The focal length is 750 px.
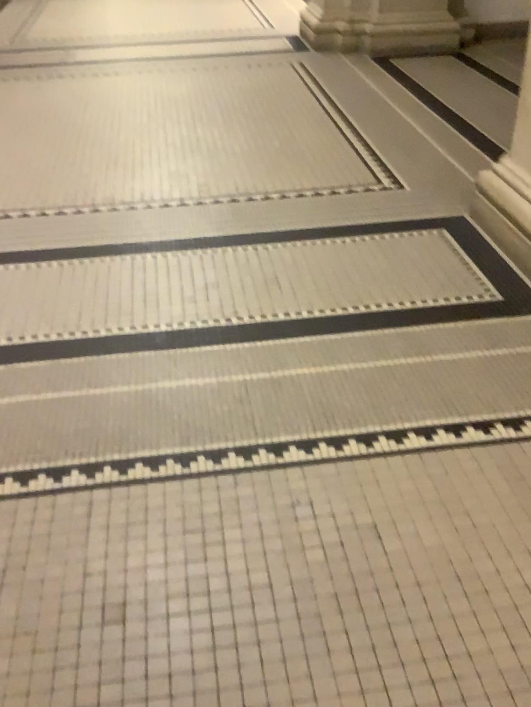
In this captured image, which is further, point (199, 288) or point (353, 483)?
point (199, 288)

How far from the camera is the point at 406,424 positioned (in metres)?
2.02

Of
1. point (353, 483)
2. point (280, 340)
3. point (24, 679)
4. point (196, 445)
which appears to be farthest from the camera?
point (280, 340)

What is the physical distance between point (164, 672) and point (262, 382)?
946 millimetres

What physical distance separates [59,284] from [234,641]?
65.1 inches

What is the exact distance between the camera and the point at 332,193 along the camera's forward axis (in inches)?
136

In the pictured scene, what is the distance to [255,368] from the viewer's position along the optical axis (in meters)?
2.27

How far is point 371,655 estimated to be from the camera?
1458 millimetres

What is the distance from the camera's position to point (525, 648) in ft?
4.79

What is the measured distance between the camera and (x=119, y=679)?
1.42 meters

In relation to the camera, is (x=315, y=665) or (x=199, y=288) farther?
(x=199, y=288)

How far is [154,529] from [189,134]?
9.87 ft

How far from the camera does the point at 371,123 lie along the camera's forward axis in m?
4.33

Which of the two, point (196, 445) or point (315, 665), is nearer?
point (315, 665)

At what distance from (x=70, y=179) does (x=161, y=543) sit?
97.0 inches

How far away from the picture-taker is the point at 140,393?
2184 mm

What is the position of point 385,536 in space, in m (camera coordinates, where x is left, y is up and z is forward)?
(-0.27, -0.41, 1.71)

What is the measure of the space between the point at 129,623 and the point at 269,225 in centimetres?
197

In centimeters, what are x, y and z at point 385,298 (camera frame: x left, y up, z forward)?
(-41, 19, 260)

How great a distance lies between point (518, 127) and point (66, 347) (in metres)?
1.82

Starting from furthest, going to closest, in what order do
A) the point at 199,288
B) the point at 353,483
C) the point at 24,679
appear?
1. the point at 199,288
2. the point at 353,483
3. the point at 24,679

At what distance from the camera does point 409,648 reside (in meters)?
1.47

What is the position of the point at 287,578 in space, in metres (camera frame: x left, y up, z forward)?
(-0.05, -0.48, 1.62)
